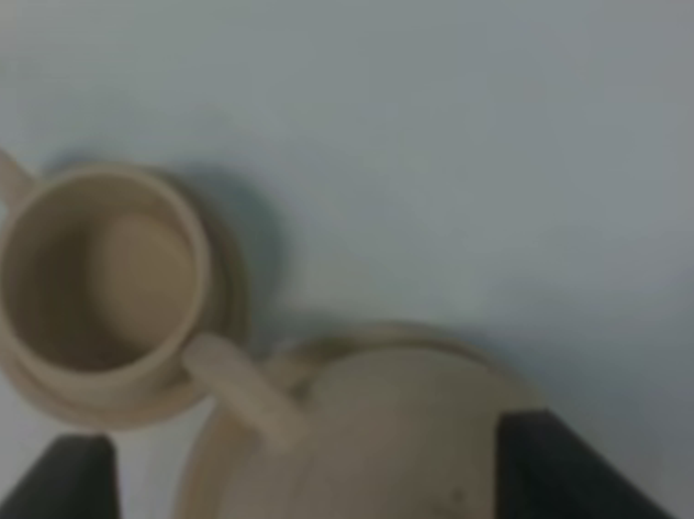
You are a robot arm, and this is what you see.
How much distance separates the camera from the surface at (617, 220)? 32.3 cm
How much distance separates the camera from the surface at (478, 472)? 23.5 cm
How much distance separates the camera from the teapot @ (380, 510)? 23.0 cm
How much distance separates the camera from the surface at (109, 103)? 31.9 cm
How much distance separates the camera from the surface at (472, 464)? 23.5 cm
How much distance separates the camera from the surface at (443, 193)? 32.1 cm
